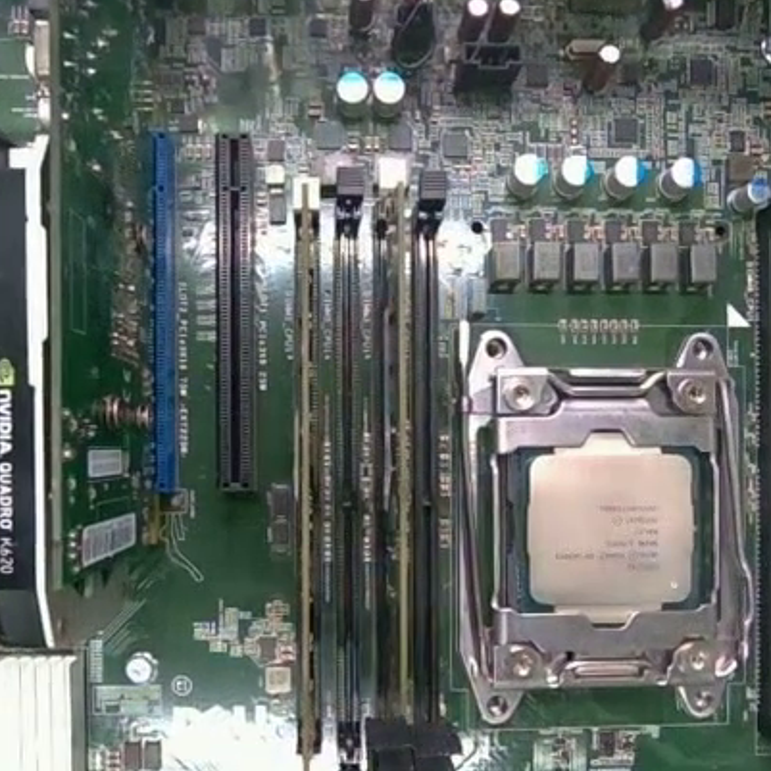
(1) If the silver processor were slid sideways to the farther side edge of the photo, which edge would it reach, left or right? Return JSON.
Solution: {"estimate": "left"}
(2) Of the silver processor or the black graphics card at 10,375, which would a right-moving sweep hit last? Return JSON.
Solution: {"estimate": "the silver processor"}
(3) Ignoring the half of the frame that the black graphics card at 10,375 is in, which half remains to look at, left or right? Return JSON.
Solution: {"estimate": "right"}
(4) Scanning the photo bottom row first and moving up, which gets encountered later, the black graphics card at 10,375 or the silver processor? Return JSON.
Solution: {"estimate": "the black graphics card"}
